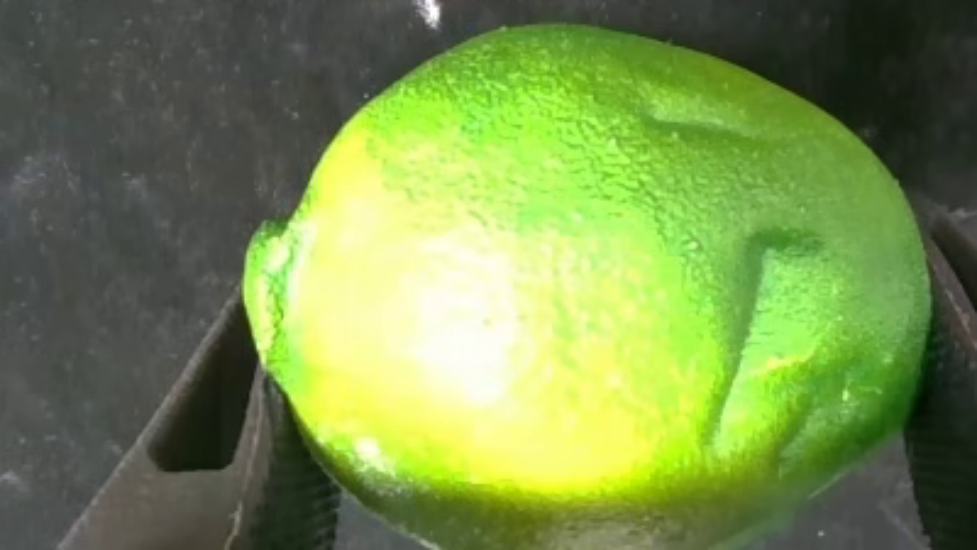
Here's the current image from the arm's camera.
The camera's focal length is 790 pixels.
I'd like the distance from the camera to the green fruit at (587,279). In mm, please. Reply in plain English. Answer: The z-distance from the camera to the green fruit at (587,279) is 67 mm.
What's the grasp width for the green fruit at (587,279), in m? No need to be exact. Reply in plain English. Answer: The green fruit at (587,279) is approximately 0.06 m in width.
